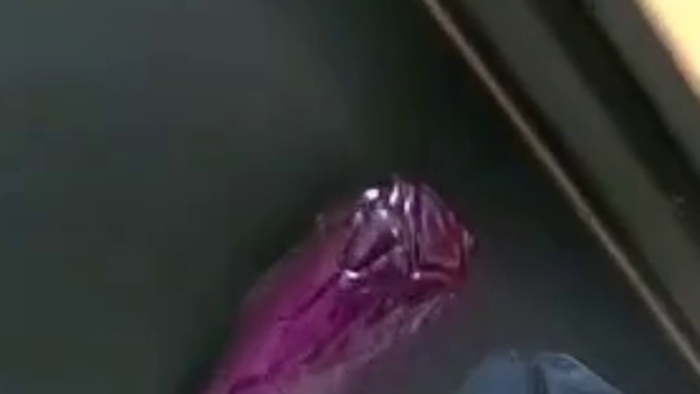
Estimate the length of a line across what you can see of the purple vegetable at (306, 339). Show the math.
Physical span ≈ 2.2 cm
Endpoints: (258, 280), (345, 388)
Span in pixels = √((345 − 258)² + (388 − 280)²) = 139 px
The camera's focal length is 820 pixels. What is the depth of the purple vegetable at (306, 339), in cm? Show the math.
Depth = focal length × physical span / span in pixels = 820 × 2.2 / 139 = 13.0 cm
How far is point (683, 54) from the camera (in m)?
0.116
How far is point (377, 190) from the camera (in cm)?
12.6
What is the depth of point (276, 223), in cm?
12.8
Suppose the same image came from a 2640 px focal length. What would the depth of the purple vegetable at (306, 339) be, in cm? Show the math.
Depth = focal length × physical span / span in pixels = 2640 × 2.2 / 139 = 41.8 cm
